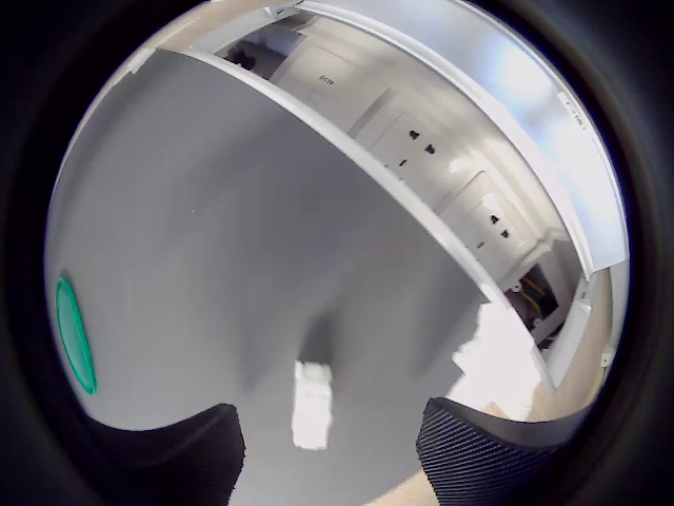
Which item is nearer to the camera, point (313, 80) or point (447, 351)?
point (447, 351)

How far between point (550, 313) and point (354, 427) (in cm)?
25.2

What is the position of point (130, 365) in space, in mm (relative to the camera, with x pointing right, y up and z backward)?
(-98, -49, -88)

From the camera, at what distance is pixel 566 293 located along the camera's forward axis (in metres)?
0.200

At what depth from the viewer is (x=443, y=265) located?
0.103 meters

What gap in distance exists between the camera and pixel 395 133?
0.204 meters

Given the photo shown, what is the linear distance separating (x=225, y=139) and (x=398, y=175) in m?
0.152

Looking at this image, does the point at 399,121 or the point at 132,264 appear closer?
the point at 132,264

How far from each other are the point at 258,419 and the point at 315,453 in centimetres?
2.8

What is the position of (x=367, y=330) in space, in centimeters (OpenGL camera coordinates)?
(0.9, -2.3, -9.9)

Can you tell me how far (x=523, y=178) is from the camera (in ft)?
0.584

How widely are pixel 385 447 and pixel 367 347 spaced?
49mm

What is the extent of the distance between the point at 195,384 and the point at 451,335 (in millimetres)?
101

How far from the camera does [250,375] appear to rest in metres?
0.094

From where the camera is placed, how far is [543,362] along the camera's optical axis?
107mm

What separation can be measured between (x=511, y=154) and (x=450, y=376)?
0.173 m

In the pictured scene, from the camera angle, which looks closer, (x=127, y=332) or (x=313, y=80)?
(x=127, y=332)

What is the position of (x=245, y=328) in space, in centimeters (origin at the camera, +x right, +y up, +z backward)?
(-3.2, -2.3, -9.5)

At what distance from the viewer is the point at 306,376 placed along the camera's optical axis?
81 mm

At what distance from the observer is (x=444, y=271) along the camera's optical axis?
103 millimetres

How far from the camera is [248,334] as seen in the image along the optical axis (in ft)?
0.313
